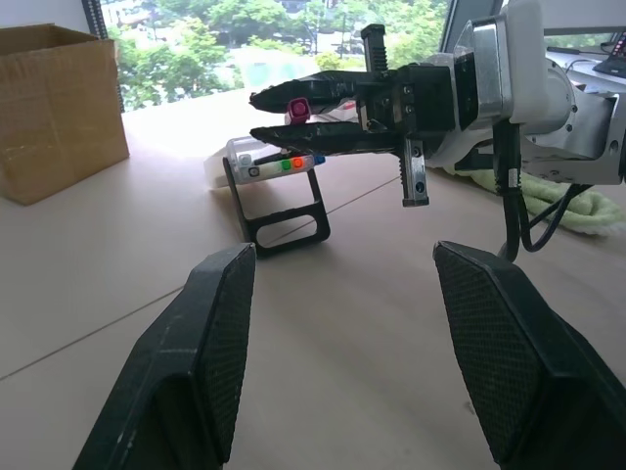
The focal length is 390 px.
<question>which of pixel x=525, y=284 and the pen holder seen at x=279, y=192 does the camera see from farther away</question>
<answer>the pen holder seen at x=279, y=192</answer>
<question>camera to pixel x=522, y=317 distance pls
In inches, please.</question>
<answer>I'd estimate 2.6 in.</answer>
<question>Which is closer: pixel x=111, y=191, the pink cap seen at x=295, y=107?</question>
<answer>That's the pink cap seen at x=295, y=107.</answer>
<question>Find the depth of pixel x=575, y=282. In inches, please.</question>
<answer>It's 12.5 in away.</answer>
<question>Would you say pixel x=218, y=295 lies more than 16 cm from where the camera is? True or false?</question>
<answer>False.</answer>
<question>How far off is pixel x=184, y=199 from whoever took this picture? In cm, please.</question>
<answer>The camera is 40.1 cm from pixel x=184, y=199.</answer>
